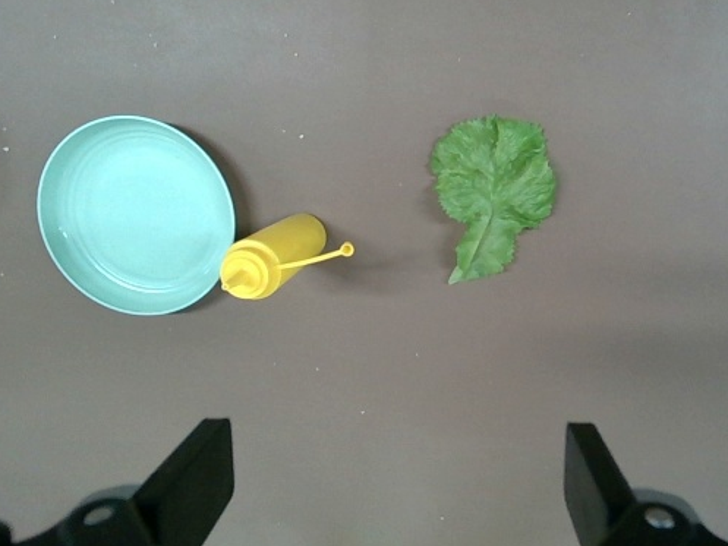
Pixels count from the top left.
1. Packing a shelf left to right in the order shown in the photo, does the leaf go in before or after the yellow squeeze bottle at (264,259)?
after
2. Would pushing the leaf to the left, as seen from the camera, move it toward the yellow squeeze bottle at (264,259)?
yes
